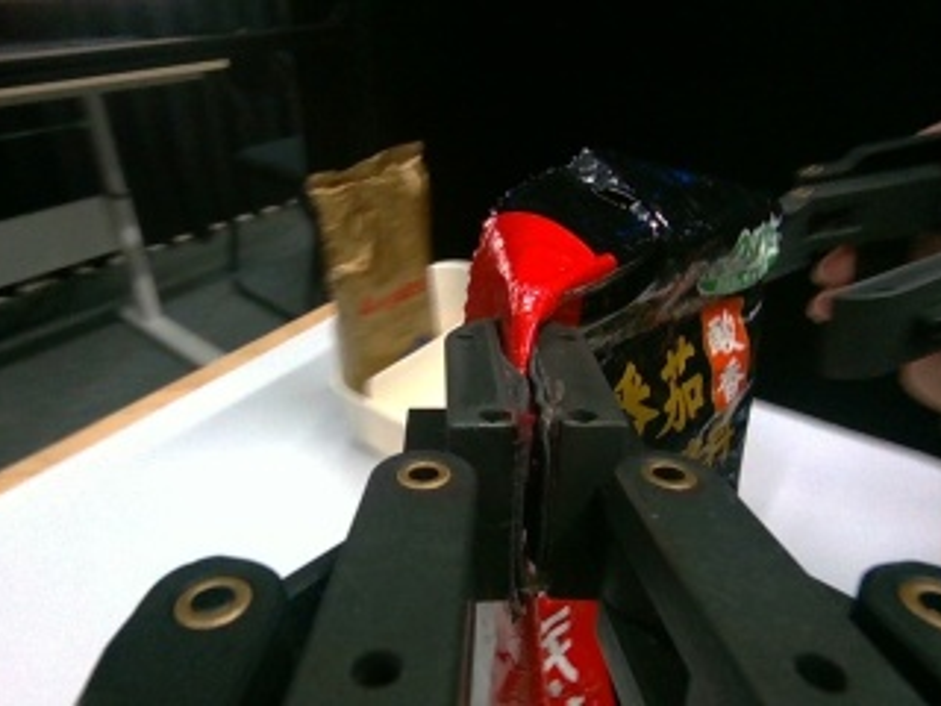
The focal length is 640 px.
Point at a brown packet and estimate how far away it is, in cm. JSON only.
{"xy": [369, 198], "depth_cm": 40.4}
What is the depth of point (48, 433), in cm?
148.3
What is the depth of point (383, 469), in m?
0.074
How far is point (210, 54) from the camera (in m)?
1.184
